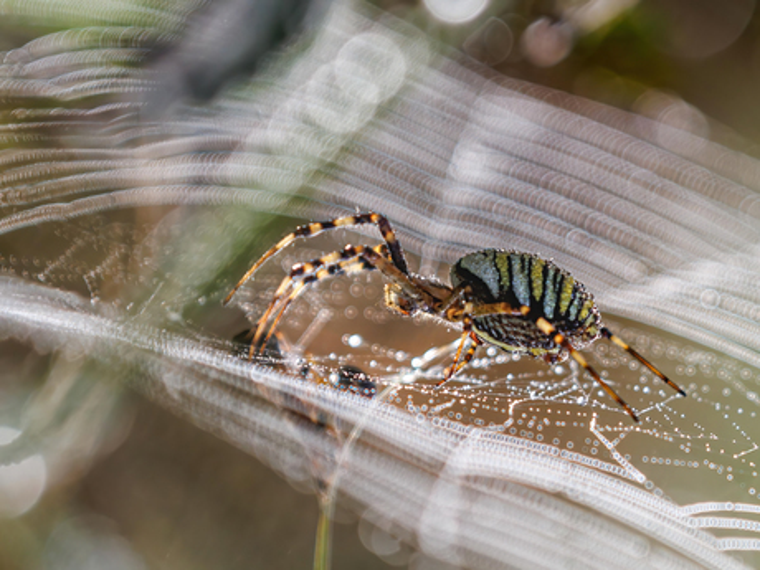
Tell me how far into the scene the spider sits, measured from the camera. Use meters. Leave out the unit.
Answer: 0.053
